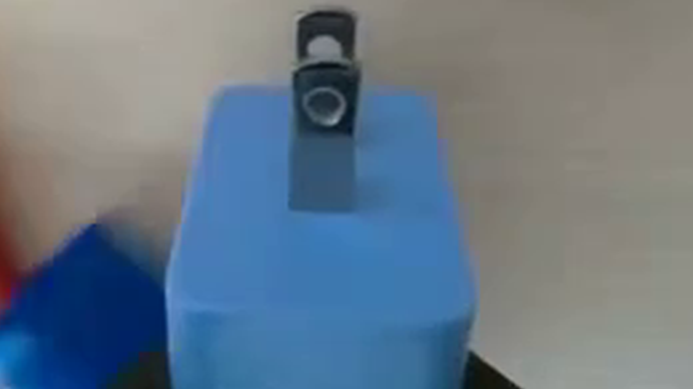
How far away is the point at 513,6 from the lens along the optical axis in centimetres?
11.5

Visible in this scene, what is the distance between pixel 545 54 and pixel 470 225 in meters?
0.03

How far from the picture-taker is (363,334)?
7.3 cm

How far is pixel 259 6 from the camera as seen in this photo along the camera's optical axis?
12.4 centimetres

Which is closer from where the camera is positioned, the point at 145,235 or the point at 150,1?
the point at 150,1

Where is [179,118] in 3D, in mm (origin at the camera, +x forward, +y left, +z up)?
(136, 27, 12)

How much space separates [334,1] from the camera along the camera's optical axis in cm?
12.1

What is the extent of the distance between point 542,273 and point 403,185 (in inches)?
1.94

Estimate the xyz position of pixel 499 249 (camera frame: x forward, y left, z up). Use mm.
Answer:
(132, -22, -8)

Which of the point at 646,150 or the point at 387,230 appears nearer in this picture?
the point at 387,230

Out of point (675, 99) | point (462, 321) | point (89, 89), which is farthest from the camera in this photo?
point (89, 89)

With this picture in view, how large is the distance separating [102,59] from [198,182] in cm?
5.5

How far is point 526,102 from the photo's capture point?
4.76 inches

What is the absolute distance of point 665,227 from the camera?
12.4 centimetres

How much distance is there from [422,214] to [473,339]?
60 mm

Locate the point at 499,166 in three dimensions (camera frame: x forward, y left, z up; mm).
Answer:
(126, -21, 4)

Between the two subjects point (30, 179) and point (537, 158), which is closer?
point (537, 158)

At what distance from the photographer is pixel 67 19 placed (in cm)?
13.3

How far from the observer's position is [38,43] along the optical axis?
0.447ft

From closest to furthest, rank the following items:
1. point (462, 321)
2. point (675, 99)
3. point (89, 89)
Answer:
point (462, 321) → point (675, 99) → point (89, 89)

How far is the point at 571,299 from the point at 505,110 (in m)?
0.03

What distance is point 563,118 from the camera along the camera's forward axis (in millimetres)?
121
